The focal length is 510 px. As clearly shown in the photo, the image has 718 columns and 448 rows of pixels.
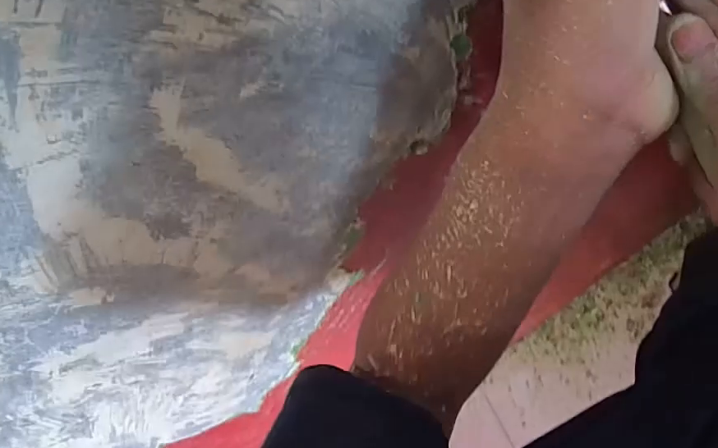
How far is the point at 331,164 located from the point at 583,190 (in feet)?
0.461

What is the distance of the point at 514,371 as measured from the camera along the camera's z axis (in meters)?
1.052

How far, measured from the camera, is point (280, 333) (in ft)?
1.438

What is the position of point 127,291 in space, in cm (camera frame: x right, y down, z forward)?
(-13.8, 3.3, 27.4)

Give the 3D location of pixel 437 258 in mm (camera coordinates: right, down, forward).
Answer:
(35, 15, 223)

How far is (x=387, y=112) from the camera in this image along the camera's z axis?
25.8cm

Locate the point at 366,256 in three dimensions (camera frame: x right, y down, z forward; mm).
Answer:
(5, 24, 375)

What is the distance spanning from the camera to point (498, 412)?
1103 millimetres

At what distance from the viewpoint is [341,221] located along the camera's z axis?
327 mm

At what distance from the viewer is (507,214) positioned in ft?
0.601

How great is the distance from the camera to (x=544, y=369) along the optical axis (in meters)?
0.984

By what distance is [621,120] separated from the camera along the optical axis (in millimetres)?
140

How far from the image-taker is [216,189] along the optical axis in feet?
0.811
